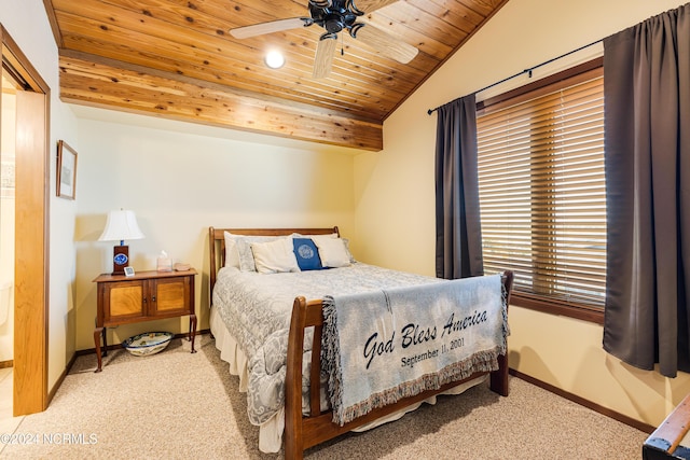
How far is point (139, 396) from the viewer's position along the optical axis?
2223mm

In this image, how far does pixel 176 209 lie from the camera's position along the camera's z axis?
3391 millimetres

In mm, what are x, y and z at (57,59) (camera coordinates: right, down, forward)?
(-2152, -1276, 2389)

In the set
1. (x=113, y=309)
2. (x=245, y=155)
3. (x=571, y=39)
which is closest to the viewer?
(x=571, y=39)

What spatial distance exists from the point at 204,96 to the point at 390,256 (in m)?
2.64

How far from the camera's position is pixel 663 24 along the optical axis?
68.4 inches

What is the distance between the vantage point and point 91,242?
3.02 metres

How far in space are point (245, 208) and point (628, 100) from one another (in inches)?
136

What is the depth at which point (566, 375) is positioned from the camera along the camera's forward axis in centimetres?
223

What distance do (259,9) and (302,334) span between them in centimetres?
232

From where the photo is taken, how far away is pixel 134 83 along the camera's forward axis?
8.70ft

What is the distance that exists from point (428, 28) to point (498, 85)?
78 centimetres

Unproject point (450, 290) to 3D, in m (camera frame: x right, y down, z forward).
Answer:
(0.61, 0.35, 1.85)

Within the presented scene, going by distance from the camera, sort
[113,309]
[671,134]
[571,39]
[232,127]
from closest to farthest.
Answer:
[671,134]
[571,39]
[113,309]
[232,127]

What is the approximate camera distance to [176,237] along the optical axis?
3389 millimetres

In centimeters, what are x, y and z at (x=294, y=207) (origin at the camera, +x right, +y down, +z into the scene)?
(-65, -29, 411)

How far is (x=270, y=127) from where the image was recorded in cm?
328

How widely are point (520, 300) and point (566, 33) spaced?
196 cm

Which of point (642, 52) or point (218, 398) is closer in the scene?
point (642, 52)

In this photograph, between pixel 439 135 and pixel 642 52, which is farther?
pixel 439 135

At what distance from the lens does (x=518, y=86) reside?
253 centimetres

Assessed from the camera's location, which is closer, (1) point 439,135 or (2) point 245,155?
(1) point 439,135

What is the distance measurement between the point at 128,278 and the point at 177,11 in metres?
2.12
